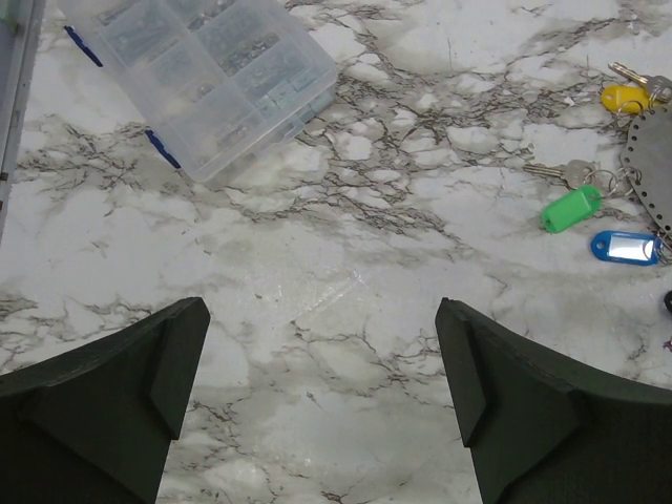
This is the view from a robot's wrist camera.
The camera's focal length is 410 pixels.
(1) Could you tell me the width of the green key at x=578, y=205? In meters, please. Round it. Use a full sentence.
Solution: The real-world width of the green key at x=578, y=205 is close to 0.02 meters.
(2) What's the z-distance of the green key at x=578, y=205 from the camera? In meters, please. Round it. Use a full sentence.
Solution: The camera is separated from the green key at x=578, y=205 by 0.30 meters.
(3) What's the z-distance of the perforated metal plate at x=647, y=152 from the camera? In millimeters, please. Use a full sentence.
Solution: The perforated metal plate at x=647, y=152 appears at a camera distance of 311 millimeters.
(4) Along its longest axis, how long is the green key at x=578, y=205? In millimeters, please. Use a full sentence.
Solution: In real life, the green key at x=578, y=205 is about 49 millimeters long.
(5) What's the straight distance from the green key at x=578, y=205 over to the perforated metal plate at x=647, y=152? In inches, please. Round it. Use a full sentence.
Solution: The real-world distance between the green key at x=578, y=205 and the perforated metal plate at x=647, y=152 is approximately 3 inches.
